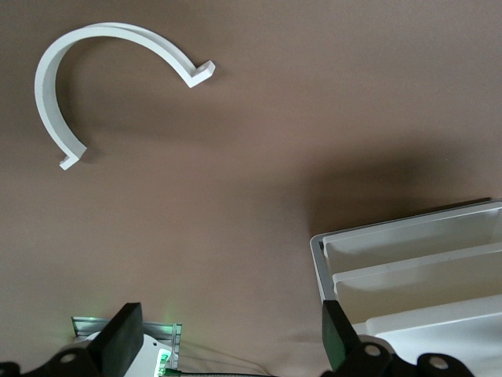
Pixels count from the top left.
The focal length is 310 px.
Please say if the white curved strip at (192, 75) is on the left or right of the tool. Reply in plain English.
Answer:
Aligning the TCP with the white curved strip at (192, 75) requires a shift to the left.
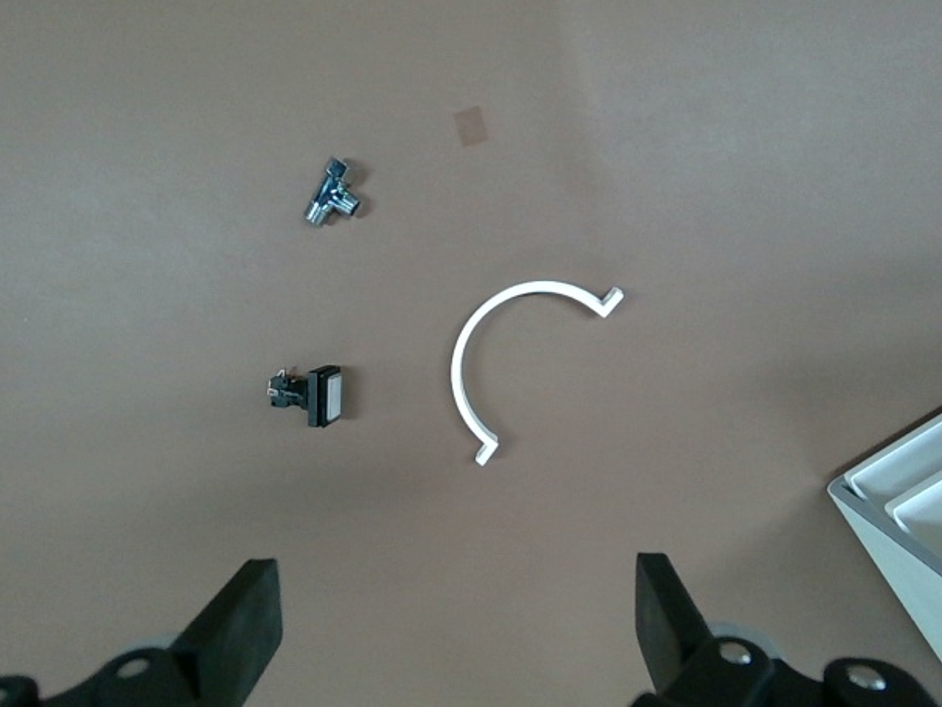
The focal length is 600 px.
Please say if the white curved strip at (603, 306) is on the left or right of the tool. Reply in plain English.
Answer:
Aligning the TCP with the white curved strip at (603, 306) requires a shift to the right.
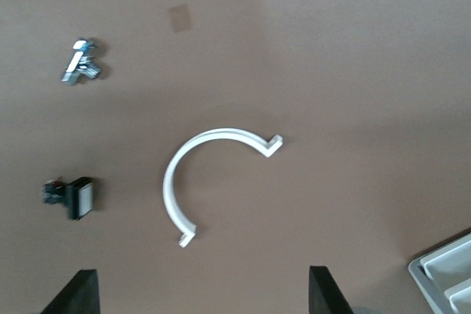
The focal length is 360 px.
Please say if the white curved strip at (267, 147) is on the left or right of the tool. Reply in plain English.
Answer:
Aligning the TCP with the white curved strip at (267, 147) requires a shift to the right.
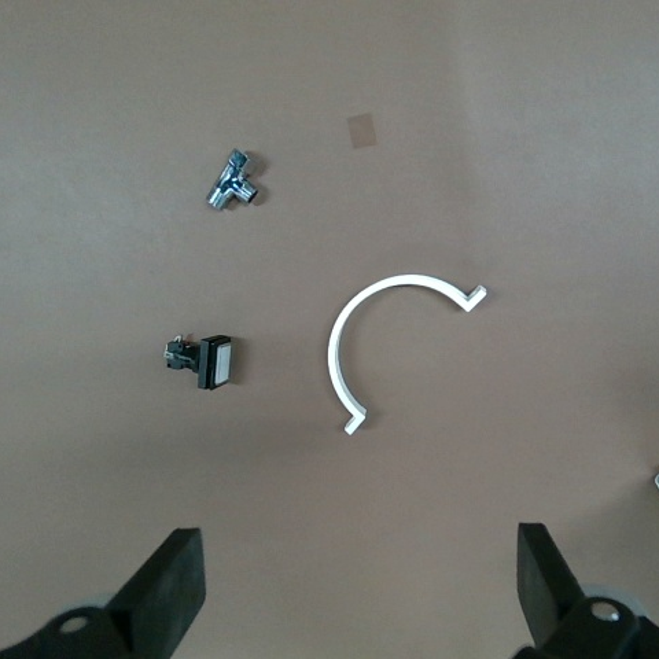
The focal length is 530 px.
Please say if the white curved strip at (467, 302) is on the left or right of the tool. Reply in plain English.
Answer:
Aligning the TCP with the white curved strip at (467, 302) requires a shift to the right.
